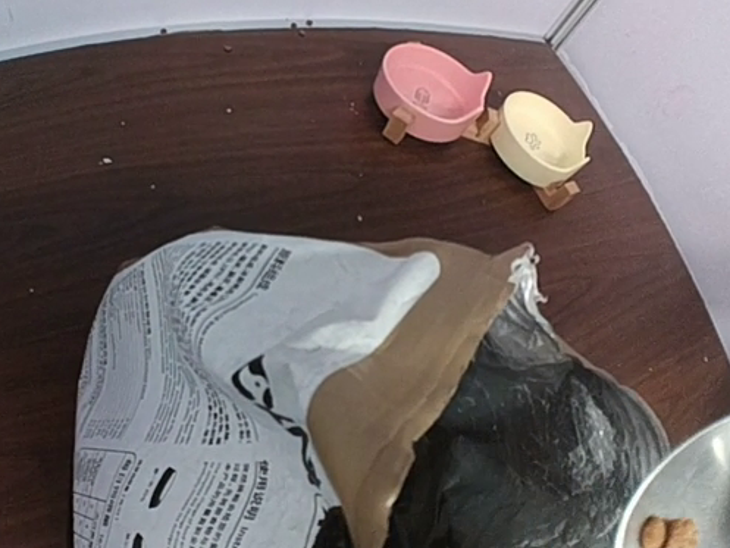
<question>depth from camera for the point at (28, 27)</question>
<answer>about 427 mm</answer>
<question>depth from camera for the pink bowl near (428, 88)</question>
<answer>about 566 mm</answer>
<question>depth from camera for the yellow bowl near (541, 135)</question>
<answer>about 605 mm</answer>
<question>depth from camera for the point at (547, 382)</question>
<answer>about 175 mm</answer>
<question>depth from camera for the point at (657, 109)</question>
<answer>about 706 mm</answer>
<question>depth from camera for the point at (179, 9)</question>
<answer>about 514 mm</answer>
